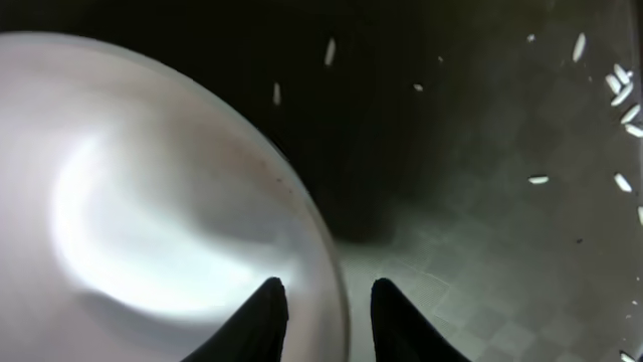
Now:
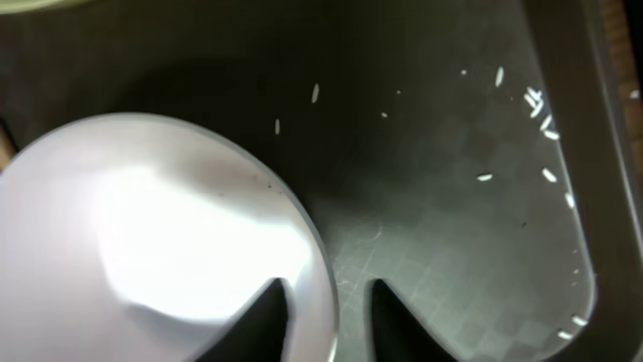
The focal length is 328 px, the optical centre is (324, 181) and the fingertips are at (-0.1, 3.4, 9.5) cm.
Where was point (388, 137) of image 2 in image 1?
[420, 118]
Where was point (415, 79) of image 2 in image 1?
[467, 43]
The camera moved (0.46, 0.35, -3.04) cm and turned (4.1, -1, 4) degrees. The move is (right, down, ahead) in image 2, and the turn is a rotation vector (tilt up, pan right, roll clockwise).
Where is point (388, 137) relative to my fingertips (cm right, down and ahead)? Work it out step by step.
Same point in image 1: (420, 118)
Lens distortion: small
Without the rotation = (420, 118) rotated by (-4.1, 1, -4) degrees = (421, 135)
Parallax in x = 421 - 388 = 33 px
Pixels from centre = 421 - 324 = 97 px
Depth = (focal length * move right - pixels from centre * move ahead) / parallax = (328 * 0.46 - 97 * (-3.04)) / 33 = (150.88 - (-294.88)) / 33 = 445.76 / 33 = 13.5 cm
Right of the camera = (x - centre x) * depth / focal length = (388 - 324) * 13.5 / 328 = 2.6 cm
Down from the camera = (y - centre y) * depth / focal length = (137 - 181) * 13.5 / 328 = -1.8 cm
Offset = (right, down, depth) - fingertips = (2.6, -1.8, 13.5) - (-0.1, 3.4, 9.5) = (2.7, -5.2, 4.0) cm
Between the fingers? no
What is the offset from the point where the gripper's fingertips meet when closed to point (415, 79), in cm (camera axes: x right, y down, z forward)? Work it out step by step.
Same point in image 1: (467, 43)
Lens distortion: small
Without the rotation = (467, 43) rotated by (-4.1, 1, -4) degrees = (461, 59)
Parallax in x = 461 - 415 = 46 px
Pixels from centre = 461 - 324 = 137 px
Depth = (focal length * move right - pixels from centre * move ahead) / parallax = (328 * 0.46 - 137 * (-3.04)) / 46 = (150.88 - (-416.48)) / 46 = 567.36 / 46 = 12.3 cm
Right of the camera = (x - centre x) * depth / focal length = (415 - 324) * 12.3 / 328 = 3.4 cm
Down from the camera = (y - centre y) * depth / focal length = (79 - 181) * 12.3 / 328 = -3.8 cm
Offset = (right, down, depth) - fingertips = (3.4, -3.8, 12.3) - (-0.1, 3.4, 9.5) = (3.5, -7.2, 2.8) cm
Between the fingers? no
